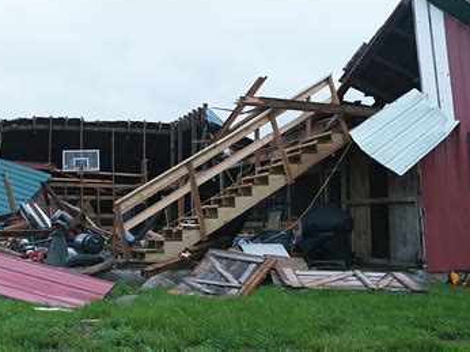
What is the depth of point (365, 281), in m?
8.46
